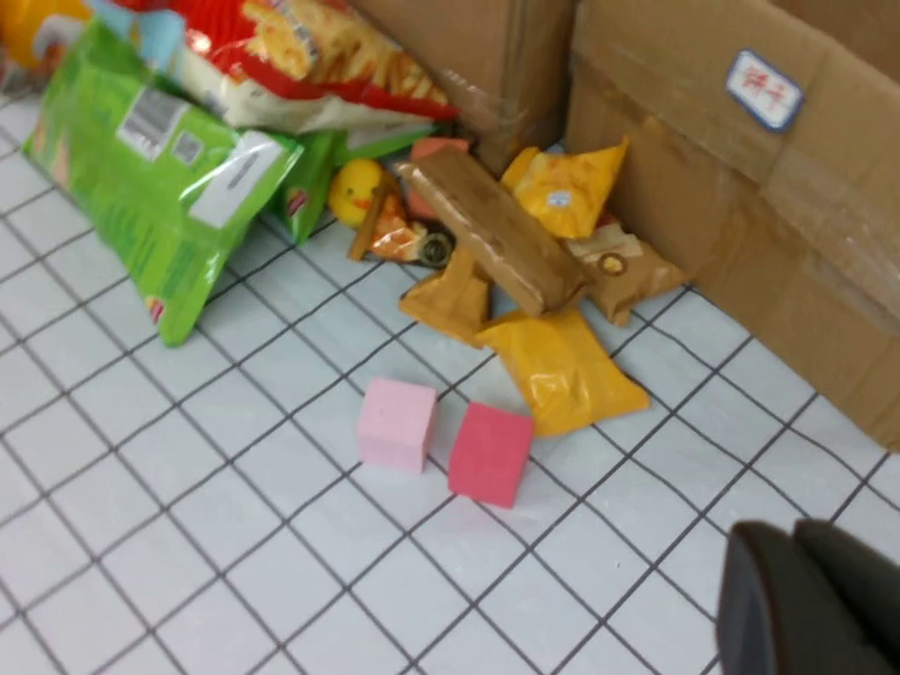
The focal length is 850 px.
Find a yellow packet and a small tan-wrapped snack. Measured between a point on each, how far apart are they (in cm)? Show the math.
Yellow packet: at (564, 190), depth: about 49.2 cm
Small tan-wrapped snack: at (511, 245), depth: about 47.3 cm
Offset in the image plane: about 4.7 cm
Depth offset = 49.2 - 47.3 = 1.9 cm
Total distance = sqrt(offset in the image plane^2 + depth offset^2) = sqrt(4.7^2 + 1.9^2) = 5.1 cm
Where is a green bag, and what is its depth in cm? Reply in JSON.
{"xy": [170, 183], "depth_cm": 45.5}
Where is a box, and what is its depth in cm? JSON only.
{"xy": [764, 196], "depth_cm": 42.4}
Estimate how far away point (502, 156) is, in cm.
53.2
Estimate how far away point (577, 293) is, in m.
0.483
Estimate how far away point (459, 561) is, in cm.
42.9
